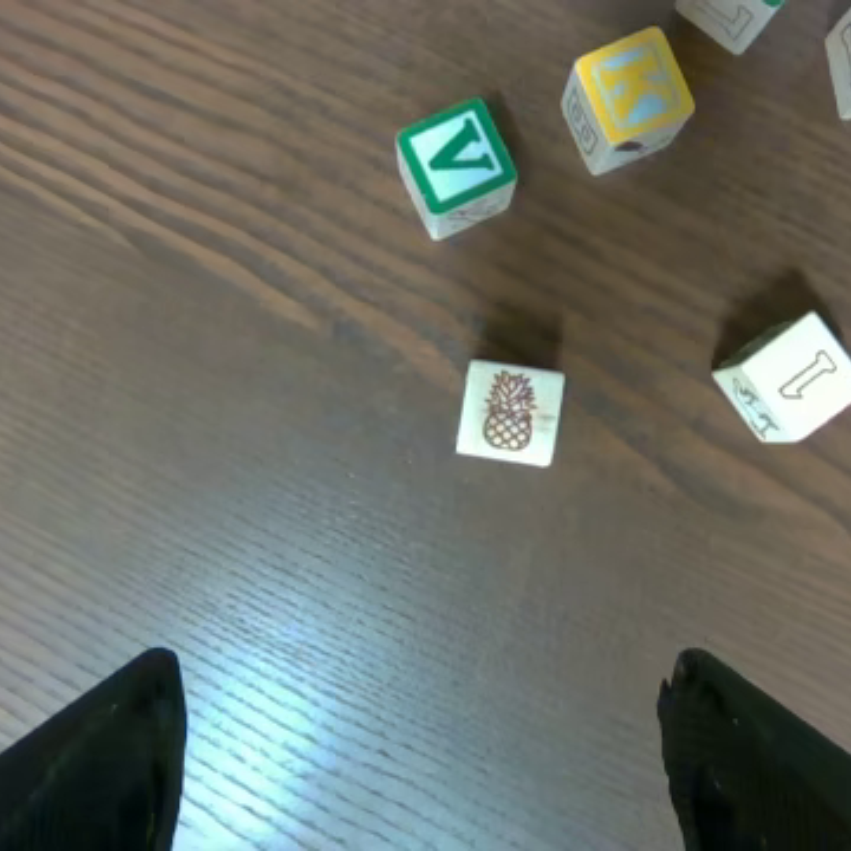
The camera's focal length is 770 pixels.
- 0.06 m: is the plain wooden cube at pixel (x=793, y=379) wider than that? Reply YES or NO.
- NO
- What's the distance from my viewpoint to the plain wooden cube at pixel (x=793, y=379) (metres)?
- The camera is 0.237 m from the plain wooden cube at pixel (x=793, y=379).
